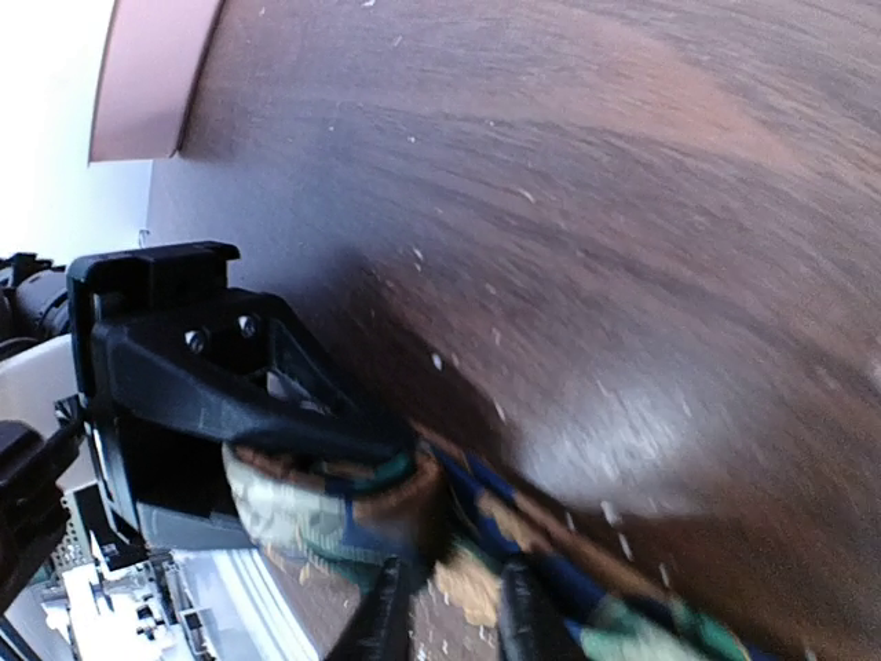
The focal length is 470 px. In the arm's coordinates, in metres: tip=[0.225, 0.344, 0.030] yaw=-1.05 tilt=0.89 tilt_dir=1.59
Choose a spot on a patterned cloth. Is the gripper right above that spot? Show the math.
Patterned cloth: at (337, 515)
Spot straight below the gripper: (499, 555)
Offset right in the image ~ -0.014 m
Offset up in the image ~ 0.015 m
Image right, in the arm's axes = (cos(yaw), sin(yaw)) = (cos(-1.05), sin(-1.05)) = (0.498, -0.867)
Image up, in the arm's axes = (-sin(yaw), cos(yaw)) = (0.867, 0.498)
Move = offset right * image right + offset up * image up = -0.014 * (0.498, -0.867) + 0.015 * (0.867, 0.498) = (0.006, 0.020) m
New position = tip + move = (0.225, 0.344) + (0.006, 0.020) = (0.231, 0.364) m
Length of the move = sqrt(0.006**2 + 0.020**2) = 0.021 m
Lined up (within 0.02 m)? 0.021 >= 0.02, so no
